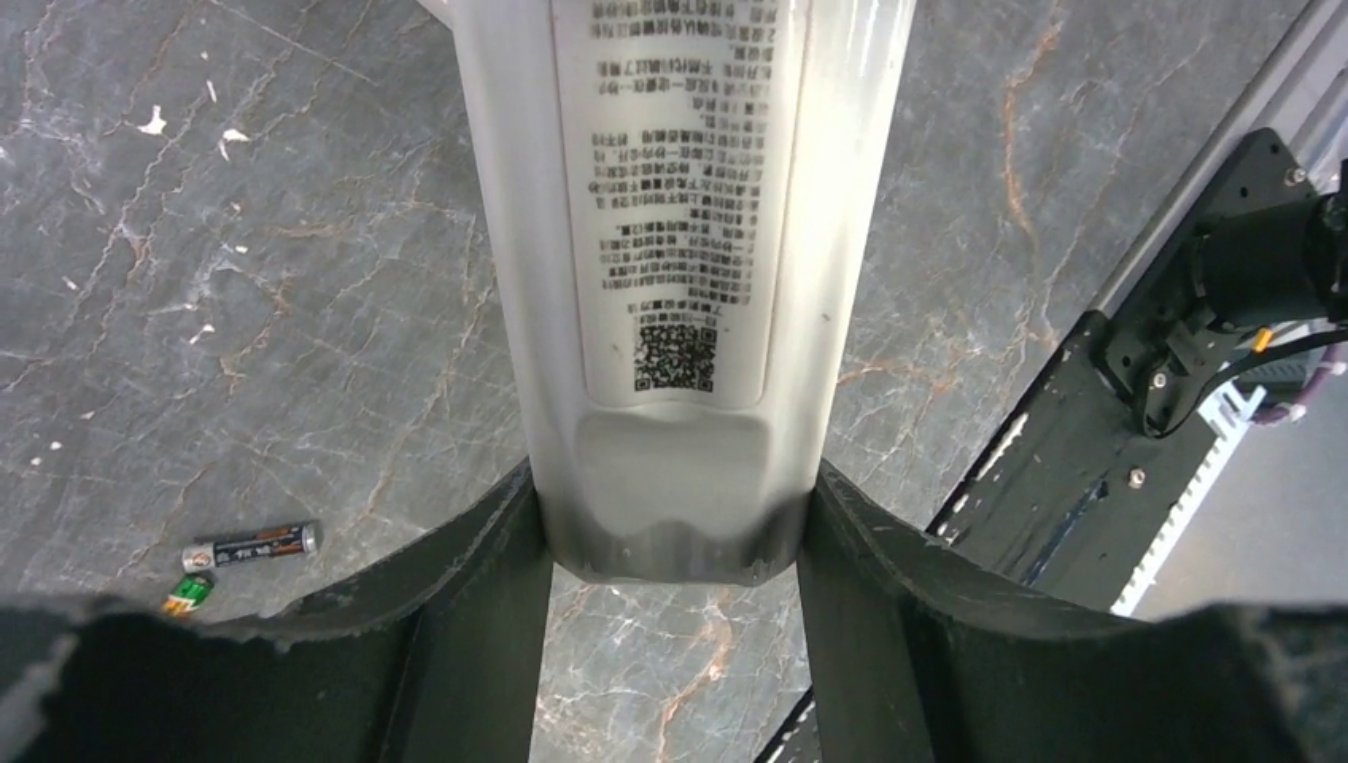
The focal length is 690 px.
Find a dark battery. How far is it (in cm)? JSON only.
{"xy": [278, 541], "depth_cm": 24.5}
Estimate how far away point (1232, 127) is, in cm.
41.2
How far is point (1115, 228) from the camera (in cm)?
38.3
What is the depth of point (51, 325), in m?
0.234
